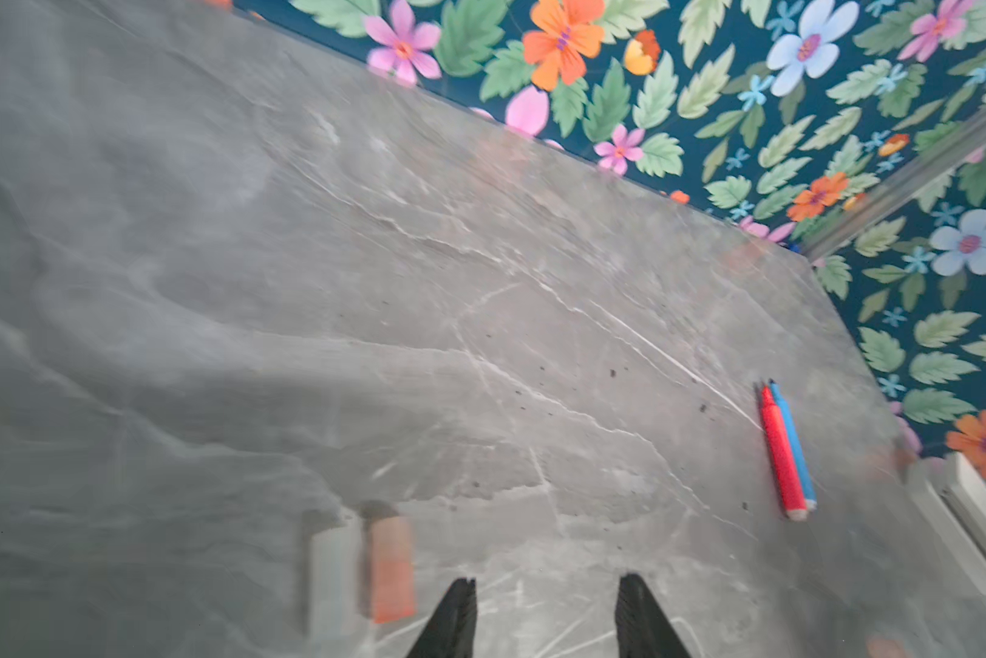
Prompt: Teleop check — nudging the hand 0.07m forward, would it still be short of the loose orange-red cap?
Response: nope

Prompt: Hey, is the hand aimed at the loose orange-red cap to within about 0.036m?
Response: nope

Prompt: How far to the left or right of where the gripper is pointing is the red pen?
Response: 0.209m right

